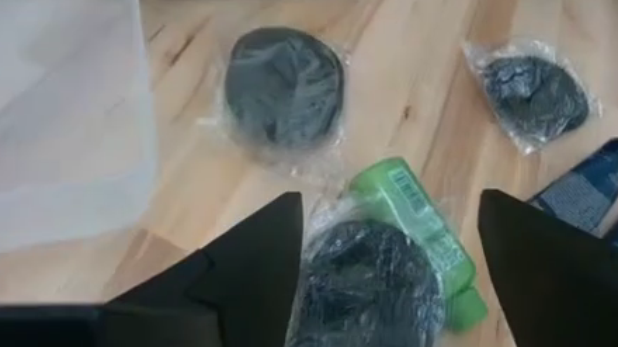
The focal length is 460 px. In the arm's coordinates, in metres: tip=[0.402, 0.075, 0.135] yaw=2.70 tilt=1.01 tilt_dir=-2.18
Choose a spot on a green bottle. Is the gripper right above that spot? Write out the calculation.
Green bottle: pixel (412, 218)
Spot straight below the gripper: (310, 328)
Gap right in the picture ≈ 0.050 m
Gap up in the picture ≈ 0.056 m
Picture right, in the arm's axes = (cos(yaw), sin(yaw)) = (cos(2.70), sin(2.70)) = (-0.904, 0.427)
Picture up, in the arm's axes = (-sin(yaw), cos(yaw)) = (-0.427, -0.904)
Move = gap right × picture right + gap up × picture up = 0.050 × (-0.904, 0.427) + 0.056 × (-0.427, -0.904) = (-0.069, -0.029) m
Goal = tip + move = (0.402, 0.075) + (-0.069, -0.029) = (0.333, 0.046) m
Distance to move = √((-0.069)² + (-0.029)²) = 0.075 m
Lined up (within 0.02 m)? 0.075 ≥ 0.02, so no
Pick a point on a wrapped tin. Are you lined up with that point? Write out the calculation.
Wrapped tin: pixel (360, 288)
Spot straight below the gripper: (310, 328)
Gap right in the picture ≈ 0.021 m
Gap up in the picture ≈ 0.018 m
Picture right, in the arm's axes = (cos(yaw), sin(yaw)) = (cos(2.70), sin(2.70)) = (-0.904, 0.427)
Picture up, in the arm's axes = (-sin(yaw), cos(yaw)) = (-0.427, -0.904)
Move = gap right × picture right + gap up × picture up = 0.021 × (-0.904, 0.427) + 0.018 × (-0.427, -0.904) = (-0.027, -0.007) m
Goal = tip + move = (0.402, 0.075) + (-0.027, -0.007) = (0.375, 0.068) m
Distance to move = √((-0.027)² + (-0.007)²) = 0.028 m
Lined up (within 0.02 m)? 0.028 ≥ 0.02, so no
